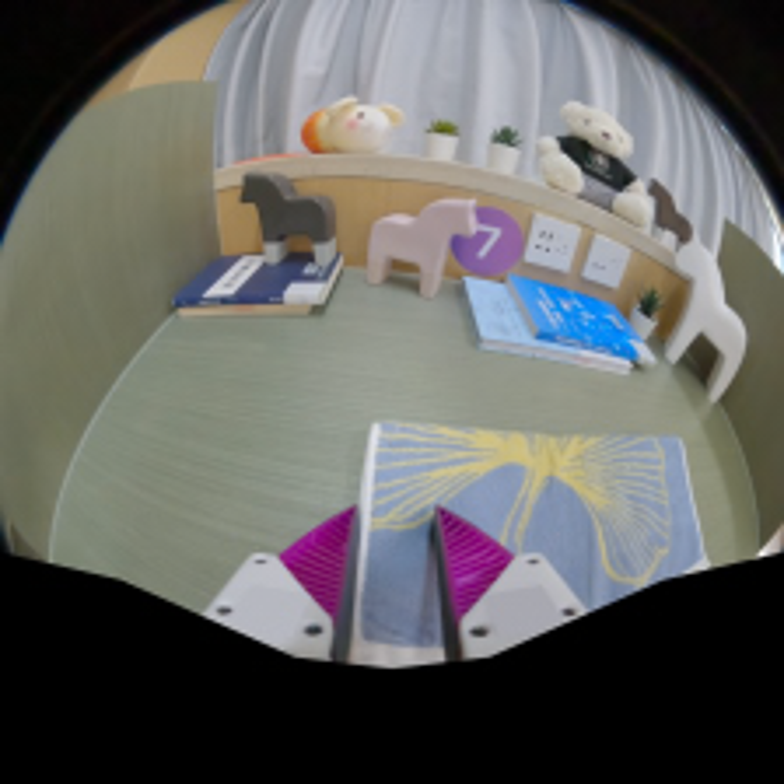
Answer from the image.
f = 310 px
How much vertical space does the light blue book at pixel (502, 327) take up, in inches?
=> roughly 0.7 inches
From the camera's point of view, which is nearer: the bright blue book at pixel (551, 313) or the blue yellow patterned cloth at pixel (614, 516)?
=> the blue yellow patterned cloth
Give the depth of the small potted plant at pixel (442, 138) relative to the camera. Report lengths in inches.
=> roughly 15.7 inches
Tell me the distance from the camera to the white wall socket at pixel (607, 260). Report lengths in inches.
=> roughly 15.6 inches
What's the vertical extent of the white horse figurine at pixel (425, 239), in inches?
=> roughly 5.5 inches
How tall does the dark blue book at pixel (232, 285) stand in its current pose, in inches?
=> roughly 1.3 inches
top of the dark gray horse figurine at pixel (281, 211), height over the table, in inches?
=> roughly 6.5 inches
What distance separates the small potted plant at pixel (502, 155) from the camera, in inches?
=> roughly 14.9 inches
